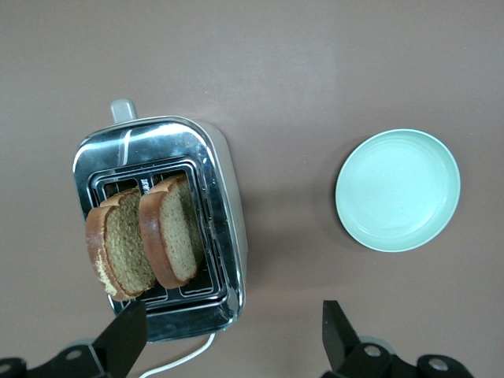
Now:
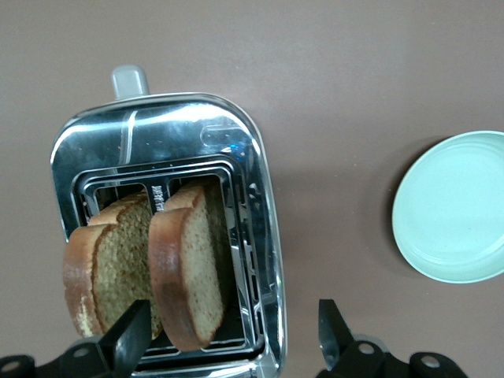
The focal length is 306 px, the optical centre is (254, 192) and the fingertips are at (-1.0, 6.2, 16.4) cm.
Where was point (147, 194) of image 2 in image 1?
[138, 186]
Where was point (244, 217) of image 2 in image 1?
[205, 198]
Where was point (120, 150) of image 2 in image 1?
[118, 156]
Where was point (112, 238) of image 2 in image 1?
[115, 214]
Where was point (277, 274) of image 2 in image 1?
[231, 236]
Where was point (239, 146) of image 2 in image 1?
[196, 149]
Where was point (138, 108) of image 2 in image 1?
[130, 128]
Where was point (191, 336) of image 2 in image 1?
[171, 275]
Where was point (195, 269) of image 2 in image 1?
[171, 231]
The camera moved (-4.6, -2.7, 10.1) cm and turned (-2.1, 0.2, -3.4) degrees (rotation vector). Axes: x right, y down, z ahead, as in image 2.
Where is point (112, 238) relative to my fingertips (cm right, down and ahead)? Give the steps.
Same point in image 1: (115, 214)
Lens distortion: small
Without the rotation = (115, 214) rotated by (2.1, -0.2, 3.4) degrees = (113, 194)
Parallax in y = 194 - 238 = -44 px
Pixels from centre = 194 - 192 = 2 px
Depth = (focal length * move down - pixels from centre * move ahead) / parallax = (306 * (-2.7) - 2 * 10.1) / (-44) = (-826.2 - 20.2) / (-44) = -846.4 / (-44) = 19.2 cm
Right of the camera = (x - centre x) * depth / focal length = (112 - 254) * 19.2 / 306 = -8.9 cm
Down from the camera = (y - centre y) * depth / focal length = (238 - 192) * 19.2 / 306 = 2.9 cm
Offset = (right, down, depth) - fingertips = (-8.9, 2.9, 19.2) - (-1.0, 6.2, 16.4) = (-7.9, -3.3, 2.8) cm
Would closing now pinch that exact spot? no
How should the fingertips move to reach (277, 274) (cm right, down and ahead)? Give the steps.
Same point in image 1: (231, 236)
Lens distortion: small
Without the rotation = (231, 236) rotated by (2.1, -0.2, 3.4) degrees = (228, 223)
Parallax in y = 223 - 274 = -51 px
Pixels from centre = 223 - 192 = 31 px
Depth = (focal length * move down - pixels from centre * move ahead) / parallax = (306 * (-2.7) - 31 * 10.1) / (-51) = (-826.2 - 313.1) / (-51) = -1139.3 / (-51) = 22.3 cm
Right of the camera = (x - centre x) * depth / focal length = (277 - 254) * 22.3 / 306 = 1.7 cm
Down from the camera = (y - centre y) * depth / focal length = (274 - 192) * 22.3 / 306 = 6.0 cm
Offset = (right, down, depth) - fingertips = (1.7, 6.0, 22.3) - (-1.0, 6.2, 16.4) = (2.7, -0.2, 5.9) cm
Would closing now pinch that exact spot? no
